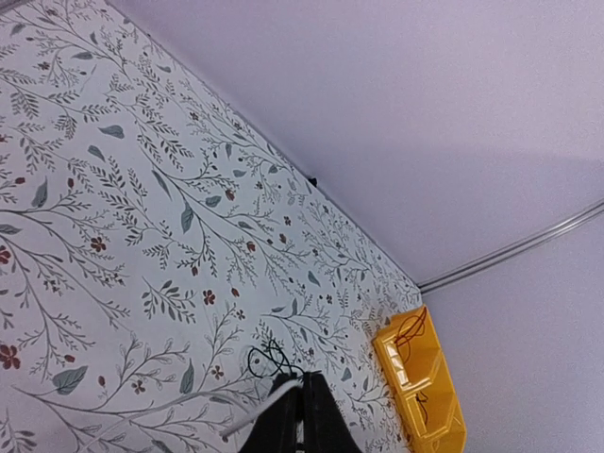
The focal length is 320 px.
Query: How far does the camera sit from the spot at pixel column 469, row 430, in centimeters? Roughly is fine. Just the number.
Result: 64
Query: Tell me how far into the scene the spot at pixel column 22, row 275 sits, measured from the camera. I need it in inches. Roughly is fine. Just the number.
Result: 7
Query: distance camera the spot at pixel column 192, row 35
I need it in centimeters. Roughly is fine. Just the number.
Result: 44
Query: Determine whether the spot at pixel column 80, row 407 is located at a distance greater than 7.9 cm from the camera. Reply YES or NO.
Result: YES
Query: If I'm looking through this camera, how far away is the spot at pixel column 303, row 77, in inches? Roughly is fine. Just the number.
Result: 20
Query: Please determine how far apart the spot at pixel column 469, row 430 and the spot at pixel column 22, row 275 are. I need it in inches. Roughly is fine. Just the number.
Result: 37
